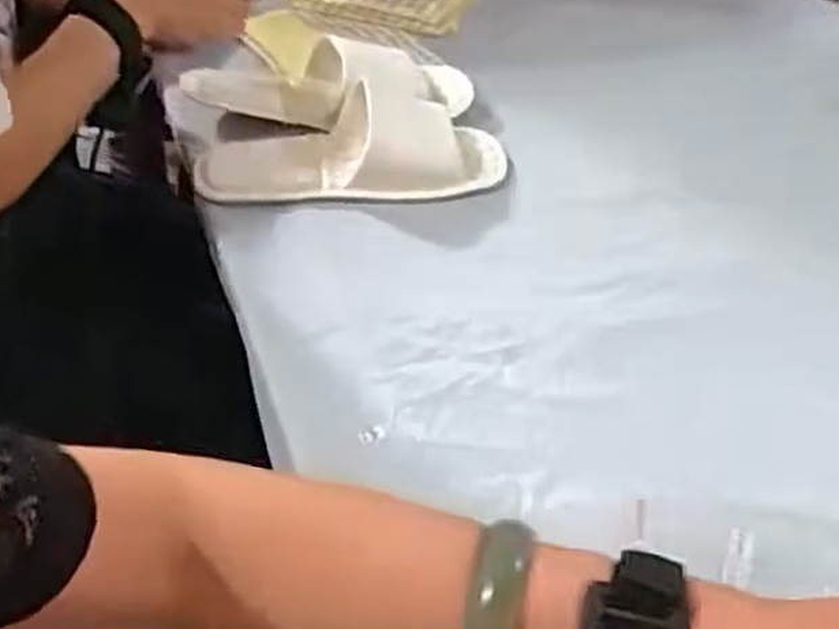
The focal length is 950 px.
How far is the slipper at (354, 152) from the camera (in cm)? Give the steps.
Opposite edges: (193, 164), (506, 156)
Physical size across the line of sight ≈ 24.1 cm
Size in the image = √((506 - 193)² + (164 - 156)²) = 313 px
Depth = focal length × physical size / size in the image = 950 × 24.1 / 313 = 73.1 cm
